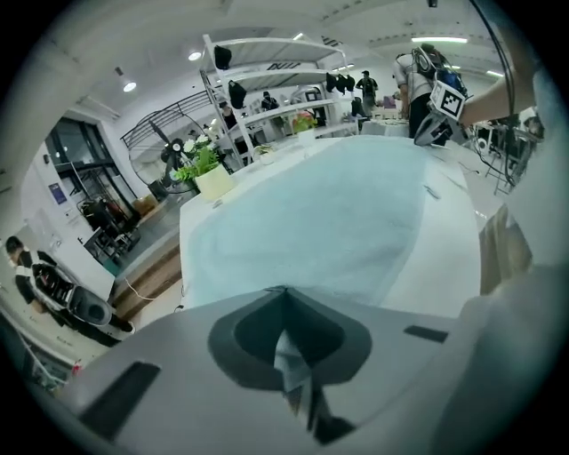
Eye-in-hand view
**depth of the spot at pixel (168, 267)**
Its depth is about 126.1 centimetres.

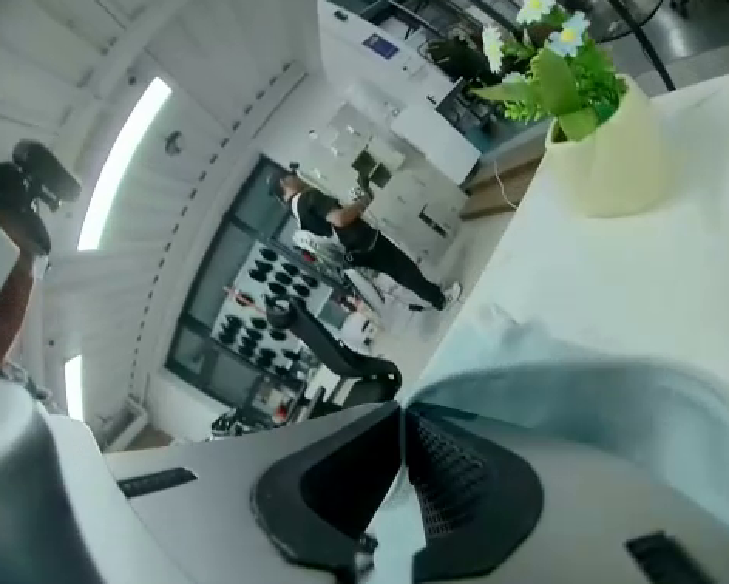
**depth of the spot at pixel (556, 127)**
Its depth is about 14.1 centimetres.

